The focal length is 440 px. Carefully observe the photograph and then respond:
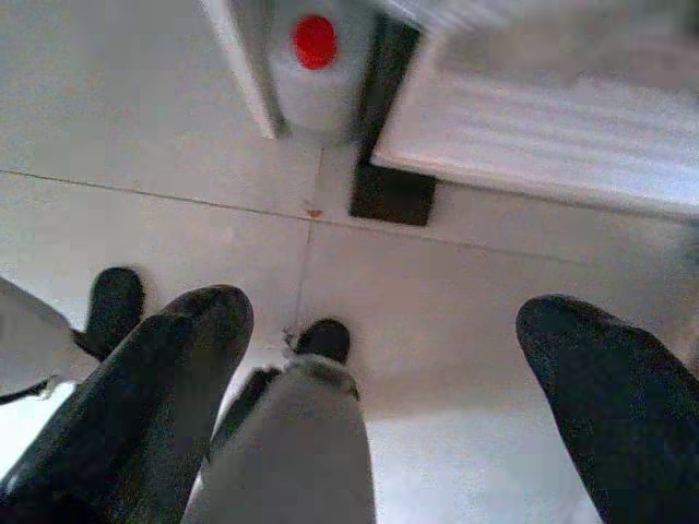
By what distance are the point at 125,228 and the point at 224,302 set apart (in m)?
0.601

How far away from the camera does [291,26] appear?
0.391m

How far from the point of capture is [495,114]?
0.528m

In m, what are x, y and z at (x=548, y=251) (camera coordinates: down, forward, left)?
(-0.010, 0.626, -0.284)

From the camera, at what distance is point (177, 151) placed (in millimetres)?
619

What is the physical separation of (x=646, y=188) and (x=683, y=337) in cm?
25.4

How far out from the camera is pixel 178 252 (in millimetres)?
621

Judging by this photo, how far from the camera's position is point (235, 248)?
0.622 metres

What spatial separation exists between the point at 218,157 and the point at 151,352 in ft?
1.950

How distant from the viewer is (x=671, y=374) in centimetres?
6.7

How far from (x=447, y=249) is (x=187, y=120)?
0.409m

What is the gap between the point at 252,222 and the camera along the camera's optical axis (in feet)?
2.044

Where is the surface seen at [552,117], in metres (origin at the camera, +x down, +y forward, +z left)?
(-0.171, 0.529, -0.245)

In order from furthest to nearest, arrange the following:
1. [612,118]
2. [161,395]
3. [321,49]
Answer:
[612,118] → [321,49] → [161,395]

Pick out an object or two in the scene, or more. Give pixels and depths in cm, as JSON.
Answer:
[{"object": "red cap", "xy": [315, 45], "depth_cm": 39.2}]

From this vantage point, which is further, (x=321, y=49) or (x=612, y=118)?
(x=612, y=118)

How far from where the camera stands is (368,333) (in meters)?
0.625

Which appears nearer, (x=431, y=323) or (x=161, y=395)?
(x=161, y=395)
